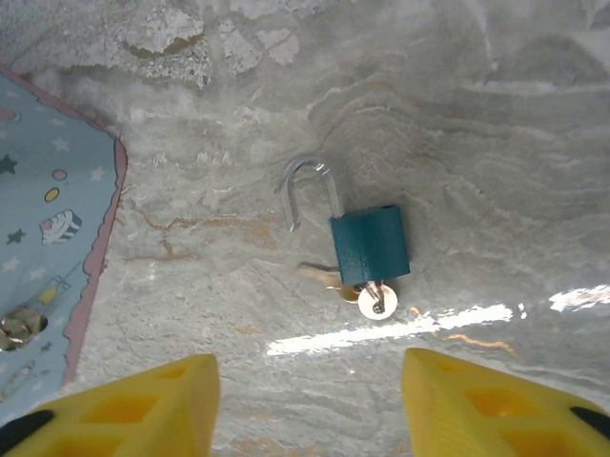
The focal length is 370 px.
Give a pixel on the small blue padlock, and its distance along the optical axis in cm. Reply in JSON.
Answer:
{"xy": [371, 247], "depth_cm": 13.1}

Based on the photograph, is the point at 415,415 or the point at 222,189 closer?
the point at 415,415

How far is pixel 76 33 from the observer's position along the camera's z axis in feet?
0.532

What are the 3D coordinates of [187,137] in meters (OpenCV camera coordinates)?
(-0.050, -0.038, 0.156)

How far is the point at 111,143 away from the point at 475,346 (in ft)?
0.564

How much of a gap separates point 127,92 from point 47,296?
9.9cm

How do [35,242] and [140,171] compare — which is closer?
[35,242]

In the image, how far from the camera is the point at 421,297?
137 millimetres

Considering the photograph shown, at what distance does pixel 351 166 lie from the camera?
13.4 cm

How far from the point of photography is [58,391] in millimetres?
232

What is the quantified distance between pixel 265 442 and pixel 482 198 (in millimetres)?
154

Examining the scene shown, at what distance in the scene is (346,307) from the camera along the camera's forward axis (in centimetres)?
14.9

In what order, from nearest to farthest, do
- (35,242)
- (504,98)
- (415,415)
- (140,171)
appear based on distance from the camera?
1. (415,415)
2. (504,98)
3. (35,242)
4. (140,171)

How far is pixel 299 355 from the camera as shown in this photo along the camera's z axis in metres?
0.163

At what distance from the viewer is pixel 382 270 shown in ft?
0.434

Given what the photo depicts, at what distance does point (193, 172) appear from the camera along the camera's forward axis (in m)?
0.159

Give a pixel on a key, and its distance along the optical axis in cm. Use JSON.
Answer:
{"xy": [378, 300], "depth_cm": 14.2}

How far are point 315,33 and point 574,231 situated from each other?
0.105 metres

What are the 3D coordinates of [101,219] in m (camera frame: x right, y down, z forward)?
(-0.097, -0.004, 0.175)
